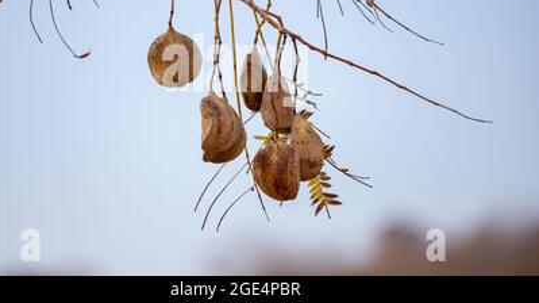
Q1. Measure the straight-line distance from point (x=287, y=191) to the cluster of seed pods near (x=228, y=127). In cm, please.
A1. 7.2

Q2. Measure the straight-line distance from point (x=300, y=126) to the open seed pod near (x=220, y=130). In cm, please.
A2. 7.9

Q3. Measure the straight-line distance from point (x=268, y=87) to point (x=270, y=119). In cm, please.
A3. 2.8

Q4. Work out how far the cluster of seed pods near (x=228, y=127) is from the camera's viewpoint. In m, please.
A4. 0.968

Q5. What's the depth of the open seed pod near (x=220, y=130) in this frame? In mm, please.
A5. 968

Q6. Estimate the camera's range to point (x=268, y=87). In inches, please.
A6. 39.8

